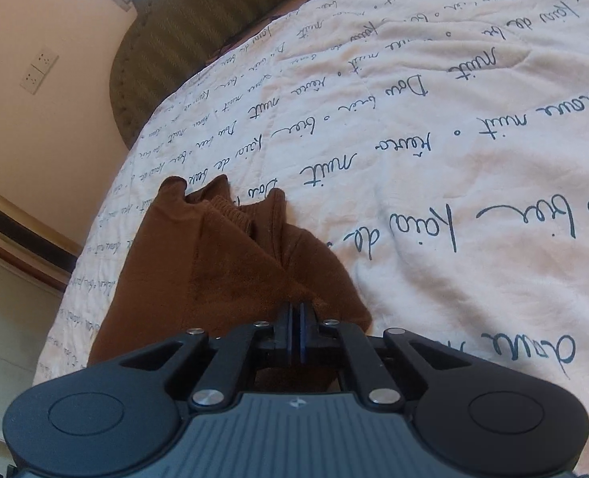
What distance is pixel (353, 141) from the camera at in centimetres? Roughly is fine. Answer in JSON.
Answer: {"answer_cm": 21}
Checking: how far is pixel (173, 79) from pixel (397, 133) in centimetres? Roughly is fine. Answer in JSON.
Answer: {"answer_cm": 99}
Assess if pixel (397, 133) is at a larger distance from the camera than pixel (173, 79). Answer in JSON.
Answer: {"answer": false}
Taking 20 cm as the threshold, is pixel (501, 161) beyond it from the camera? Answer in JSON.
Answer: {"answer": false}
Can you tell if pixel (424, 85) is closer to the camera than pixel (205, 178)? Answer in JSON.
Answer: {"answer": true}
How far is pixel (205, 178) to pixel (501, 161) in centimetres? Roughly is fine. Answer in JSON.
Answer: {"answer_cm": 29}
